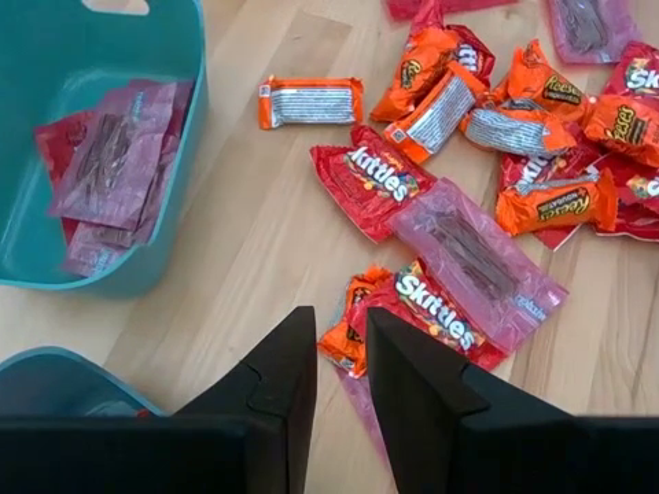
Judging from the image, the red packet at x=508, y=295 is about 0.111 m long.
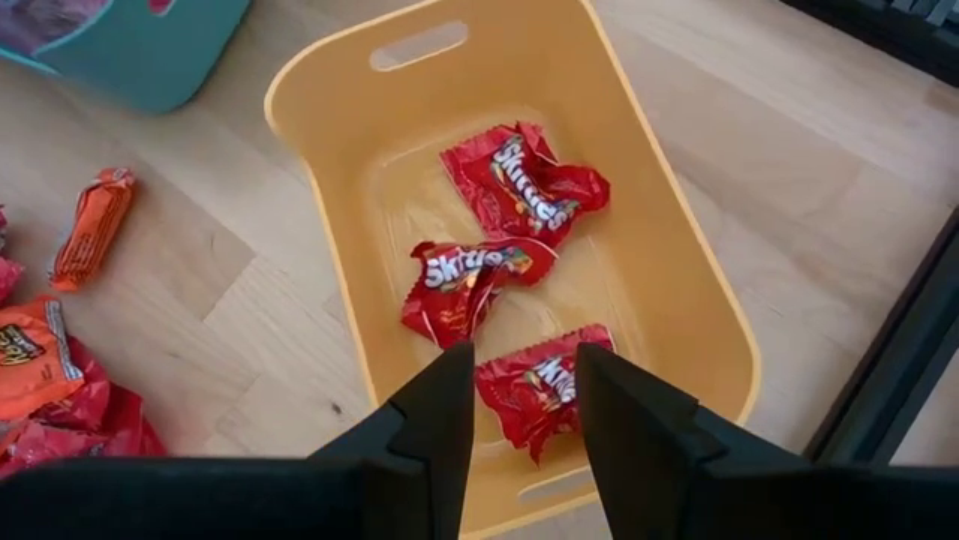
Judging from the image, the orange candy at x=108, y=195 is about 0.075 m long.
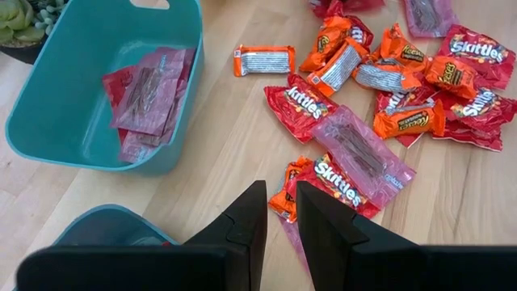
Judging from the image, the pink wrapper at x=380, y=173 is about 0.110 m long.
